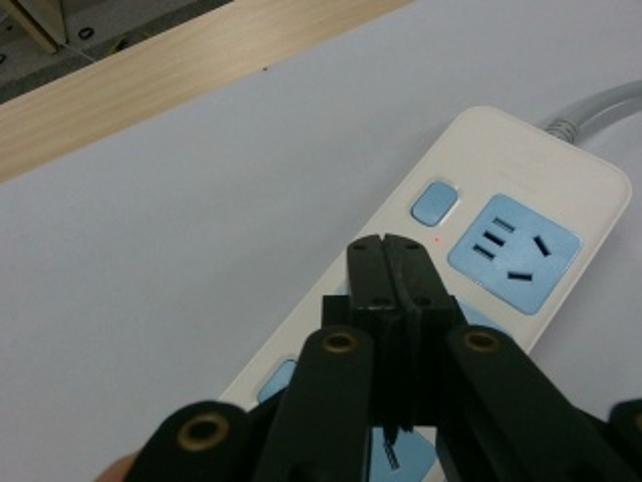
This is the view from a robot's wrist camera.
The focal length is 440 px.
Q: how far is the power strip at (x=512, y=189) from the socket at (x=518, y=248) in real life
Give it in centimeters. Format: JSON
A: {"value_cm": 2.3}
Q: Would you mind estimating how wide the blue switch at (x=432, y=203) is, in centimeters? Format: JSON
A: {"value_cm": 1.2}
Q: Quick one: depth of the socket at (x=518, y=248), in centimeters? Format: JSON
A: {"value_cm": 14.9}
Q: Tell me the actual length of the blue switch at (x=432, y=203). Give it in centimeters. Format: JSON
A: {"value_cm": 1.8}
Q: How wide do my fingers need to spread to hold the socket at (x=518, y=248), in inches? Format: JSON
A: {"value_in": 1.3}
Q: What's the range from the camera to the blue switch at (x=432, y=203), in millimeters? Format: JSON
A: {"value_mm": 161}
